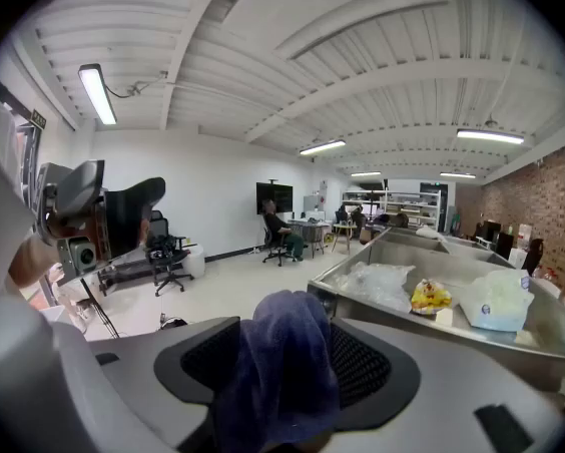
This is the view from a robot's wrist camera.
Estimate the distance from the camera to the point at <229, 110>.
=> 247 centimeters.
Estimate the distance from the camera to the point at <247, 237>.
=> 399 centimeters.
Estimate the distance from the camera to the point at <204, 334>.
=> 6 centimeters.
